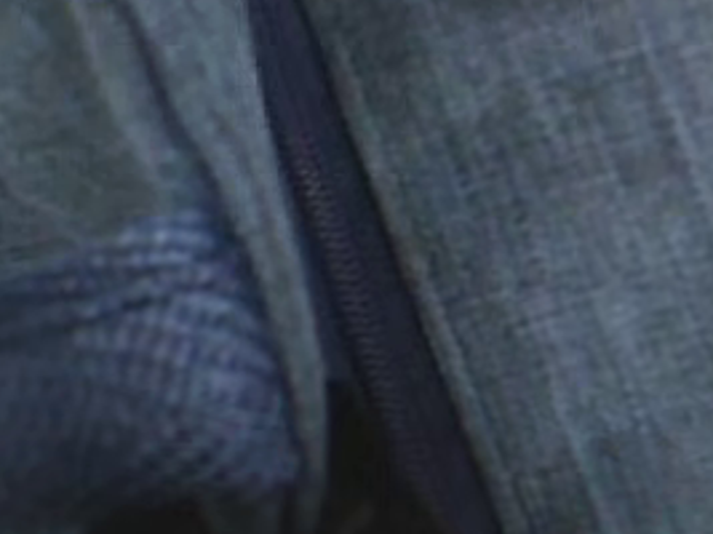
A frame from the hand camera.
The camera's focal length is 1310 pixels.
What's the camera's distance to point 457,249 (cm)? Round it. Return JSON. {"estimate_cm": 11}
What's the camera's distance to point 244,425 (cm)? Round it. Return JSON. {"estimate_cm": 10}
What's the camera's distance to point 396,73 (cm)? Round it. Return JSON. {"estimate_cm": 11}
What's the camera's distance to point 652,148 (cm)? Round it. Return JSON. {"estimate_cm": 11}
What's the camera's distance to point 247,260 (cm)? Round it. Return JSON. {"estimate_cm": 10}
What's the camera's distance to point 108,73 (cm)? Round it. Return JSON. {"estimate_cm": 10}
